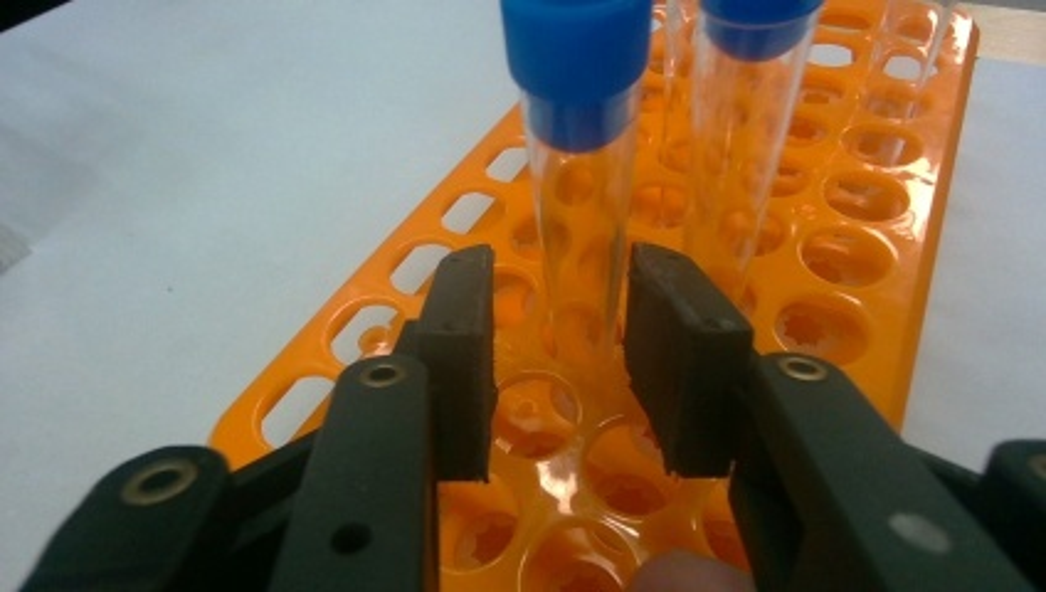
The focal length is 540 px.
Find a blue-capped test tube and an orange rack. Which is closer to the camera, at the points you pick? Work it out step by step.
Blue-capped test tube: pixel (753, 33), depth ≈ 6.3 cm
Orange rack: pixel (578, 509), depth ≈ 9.7 cm
Depths: 6.3 < 9.7
Closer to the camera: blue-capped test tube
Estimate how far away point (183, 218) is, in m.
0.24
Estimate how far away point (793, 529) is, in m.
0.07
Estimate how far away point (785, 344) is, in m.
0.12
